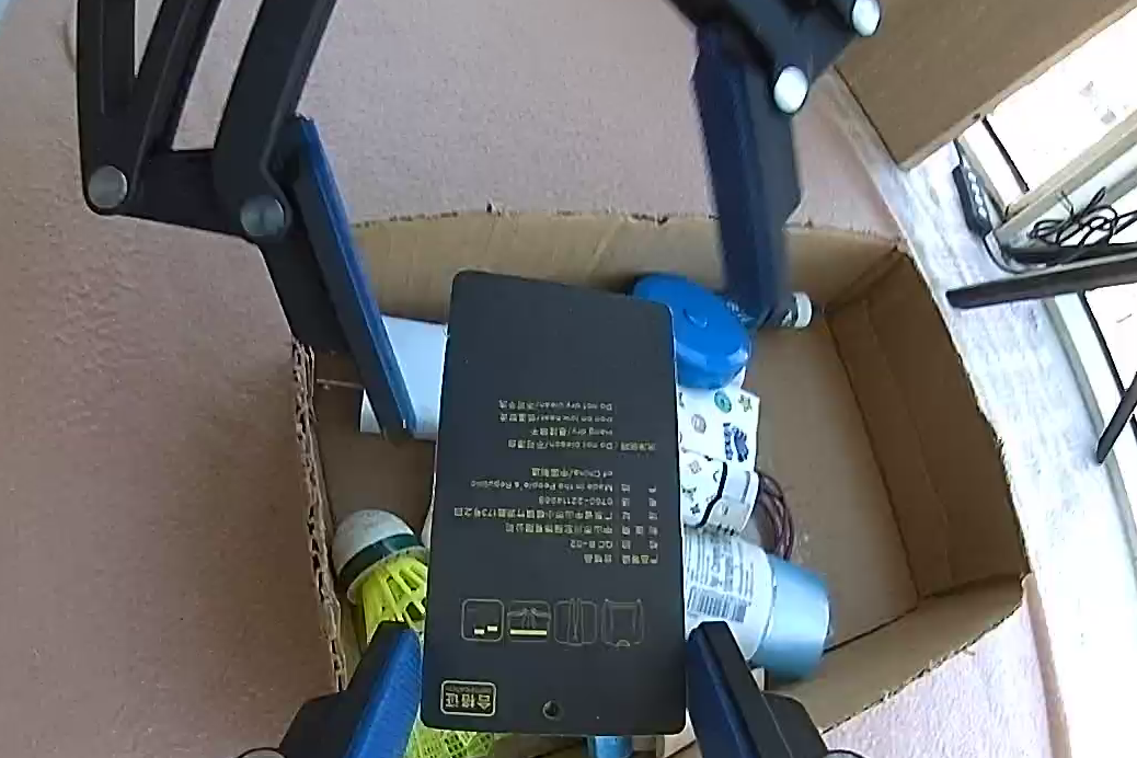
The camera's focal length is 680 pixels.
front-most of the yellow shuttlecock, the black card	the black card
width of the black card	0.05 meters
camera-to-open cardboard box distance	0.28 meters
